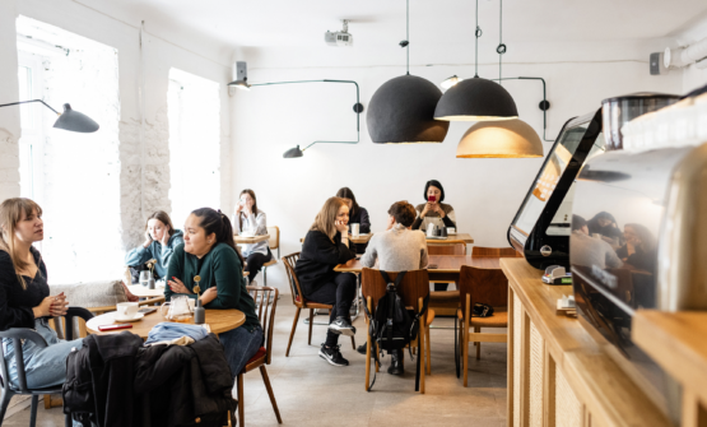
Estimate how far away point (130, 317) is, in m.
2.87
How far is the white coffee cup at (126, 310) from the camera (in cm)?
285.4
